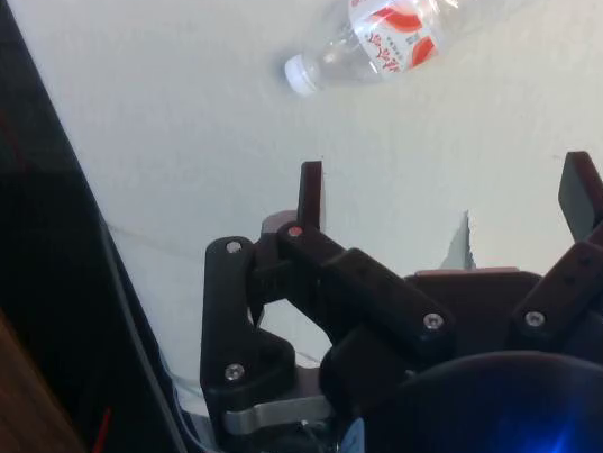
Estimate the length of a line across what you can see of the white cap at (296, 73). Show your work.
Actual size ≈ 3.1 cm
Opposite edges: (289, 58), (307, 94)
Apparent size = √((307 - 289)² + (94 - 58)²) = 40 px
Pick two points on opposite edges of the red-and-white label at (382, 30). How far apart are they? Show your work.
Actual size ≈ 4.7 cm
Opposite edges: (361, 44), (417, 10)
Apparent size = √((417 - 361)² + (44 - 10)²) = 66 px
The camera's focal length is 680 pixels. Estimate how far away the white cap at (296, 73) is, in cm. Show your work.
Distance = focal length × actual size / apparent size = 680 × 3.1 / 40 = 52.7 cm
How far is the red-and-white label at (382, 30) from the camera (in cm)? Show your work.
Distance = focal length × actual size / apparent size = 680 × 4.7 / 66 = 48.4 cm
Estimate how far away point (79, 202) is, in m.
1.54
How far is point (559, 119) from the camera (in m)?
0.61
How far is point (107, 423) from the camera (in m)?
1.18
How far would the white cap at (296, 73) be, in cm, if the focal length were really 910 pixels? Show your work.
Distance = focal length × actual size / apparent size = 910 × 3.1 / 40 = 70.5 cm
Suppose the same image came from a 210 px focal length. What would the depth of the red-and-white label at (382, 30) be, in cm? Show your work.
Distance = focal length × actual size / apparent size = 210 × 4.7 / 66 = 15.0 cm
